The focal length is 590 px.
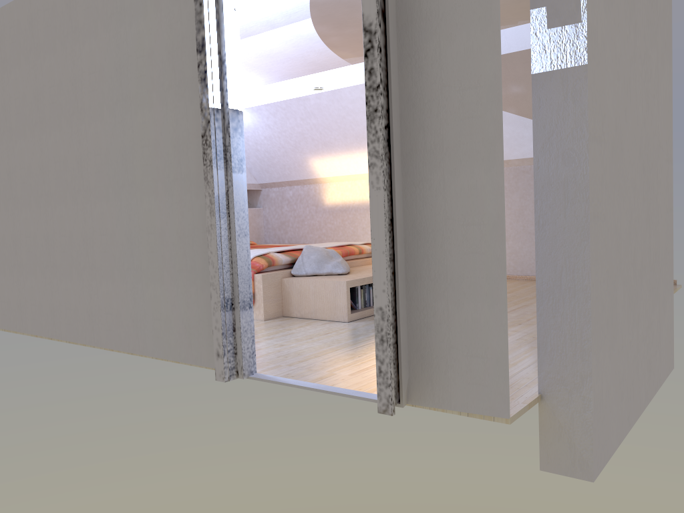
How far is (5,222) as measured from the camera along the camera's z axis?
4.54 m

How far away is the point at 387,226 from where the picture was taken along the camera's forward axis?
225 centimetres

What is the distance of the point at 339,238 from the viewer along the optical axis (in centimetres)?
795

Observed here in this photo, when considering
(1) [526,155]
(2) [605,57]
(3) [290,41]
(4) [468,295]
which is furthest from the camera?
(1) [526,155]

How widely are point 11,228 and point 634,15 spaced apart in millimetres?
4346

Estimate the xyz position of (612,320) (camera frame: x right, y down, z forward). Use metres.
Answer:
(1.18, 0.28, 2.59)

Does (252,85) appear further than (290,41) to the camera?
Yes

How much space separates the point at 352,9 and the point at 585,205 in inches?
119

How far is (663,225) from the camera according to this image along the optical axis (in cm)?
360

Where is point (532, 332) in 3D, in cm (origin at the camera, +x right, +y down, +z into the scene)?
(120, 48, 372)

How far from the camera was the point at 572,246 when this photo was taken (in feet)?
7.68

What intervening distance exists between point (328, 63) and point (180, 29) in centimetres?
328

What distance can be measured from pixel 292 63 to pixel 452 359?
464 cm

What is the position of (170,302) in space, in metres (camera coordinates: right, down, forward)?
(-0.97, 0.26, 3.36)

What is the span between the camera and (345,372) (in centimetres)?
294

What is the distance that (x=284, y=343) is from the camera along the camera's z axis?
3.70m

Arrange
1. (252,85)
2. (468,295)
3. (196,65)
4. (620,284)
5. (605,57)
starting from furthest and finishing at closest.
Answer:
1. (252,85)
2. (196,65)
3. (620,284)
4. (605,57)
5. (468,295)

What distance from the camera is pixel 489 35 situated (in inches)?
83.2

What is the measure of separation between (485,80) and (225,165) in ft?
4.30

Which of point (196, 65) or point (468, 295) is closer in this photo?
point (468, 295)

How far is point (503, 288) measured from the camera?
7.07 ft

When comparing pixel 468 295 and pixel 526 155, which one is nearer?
pixel 468 295

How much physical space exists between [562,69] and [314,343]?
6.92 feet
